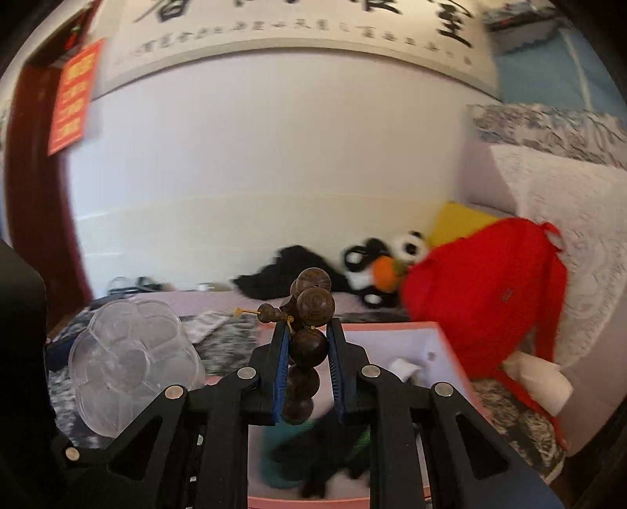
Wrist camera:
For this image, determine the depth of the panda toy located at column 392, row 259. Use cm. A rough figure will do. Somewhere near 66 centimeters.
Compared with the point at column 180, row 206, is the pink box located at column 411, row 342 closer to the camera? Yes.
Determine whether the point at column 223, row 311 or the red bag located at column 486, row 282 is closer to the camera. Closer: the red bag located at column 486, row 282
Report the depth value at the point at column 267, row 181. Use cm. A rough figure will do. I'd say 74 centimeters.
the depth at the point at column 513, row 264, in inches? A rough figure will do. Around 16 inches.
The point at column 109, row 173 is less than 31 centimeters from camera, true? No.
